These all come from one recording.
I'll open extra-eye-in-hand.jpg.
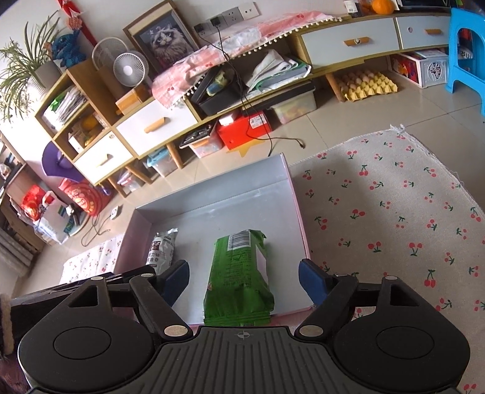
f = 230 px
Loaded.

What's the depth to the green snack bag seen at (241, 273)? approximately 7 inches
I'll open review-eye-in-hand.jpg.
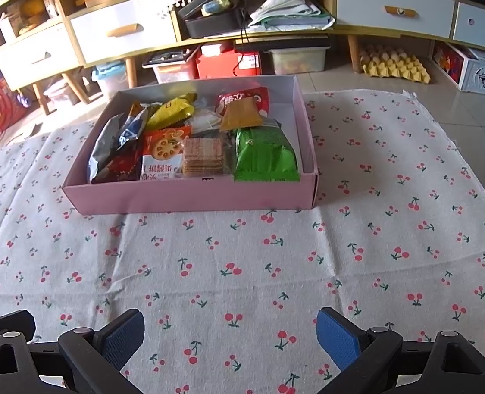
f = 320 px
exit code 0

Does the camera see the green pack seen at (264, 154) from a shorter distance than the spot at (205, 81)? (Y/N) Y
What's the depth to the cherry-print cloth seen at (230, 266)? approximately 11 inches
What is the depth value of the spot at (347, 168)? approximately 13 inches
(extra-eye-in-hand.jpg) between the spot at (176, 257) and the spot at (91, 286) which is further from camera the spot at (176, 257)
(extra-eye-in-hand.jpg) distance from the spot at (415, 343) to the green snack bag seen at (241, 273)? approximately 6 inches
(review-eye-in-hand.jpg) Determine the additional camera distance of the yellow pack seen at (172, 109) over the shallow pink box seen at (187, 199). approximately 2 inches
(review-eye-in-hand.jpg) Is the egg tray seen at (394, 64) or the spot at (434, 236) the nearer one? the spot at (434, 236)
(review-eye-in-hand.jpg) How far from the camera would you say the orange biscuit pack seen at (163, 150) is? approximately 12 inches
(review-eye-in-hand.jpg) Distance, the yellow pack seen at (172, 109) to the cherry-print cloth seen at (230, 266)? approximately 8 inches
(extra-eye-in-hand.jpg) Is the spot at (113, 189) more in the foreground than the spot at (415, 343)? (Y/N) N
